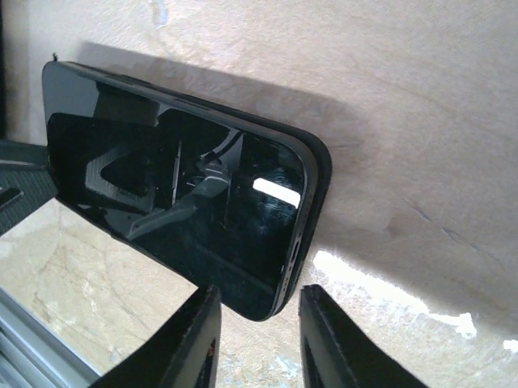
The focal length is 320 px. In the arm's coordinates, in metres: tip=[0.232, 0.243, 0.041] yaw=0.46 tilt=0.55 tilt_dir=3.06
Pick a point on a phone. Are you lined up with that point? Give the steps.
Phone: pixel (211, 187)
Going straight down, the gripper lands at: (279, 284)
Gap right in the image ≈ -0.026 m
Gap up in the image ≈ 0.032 m
Image right, in the arm's axes = (cos(yaw), sin(yaw)) = (cos(0.46), sin(0.46)) = (0.896, 0.444)
Image up, in the arm's axes = (-sin(yaw), cos(yaw)) = (-0.444, 0.896)
Move = gap right · image right + gap up · image up = -0.026 · (0.896, 0.444) + 0.032 · (-0.444, 0.896) = (-0.038, 0.017) m
Goal = tip + move = (0.232, 0.243) + (-0.038, 0.017) = (0.194, 0.260) m
Distance to move = √((-0.038)² + 0.017²) = 0.042 m
Lined up (within 0.02 m)? 0.042 ≥ 0.02, so no
